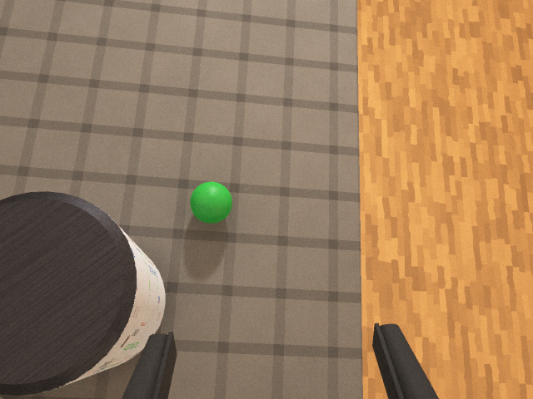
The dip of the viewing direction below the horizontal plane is 72°.
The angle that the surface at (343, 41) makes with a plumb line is 90°.
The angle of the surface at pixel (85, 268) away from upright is 90°.
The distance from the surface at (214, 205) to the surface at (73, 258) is 11 cm.
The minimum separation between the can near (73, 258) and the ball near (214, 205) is 4 cm.
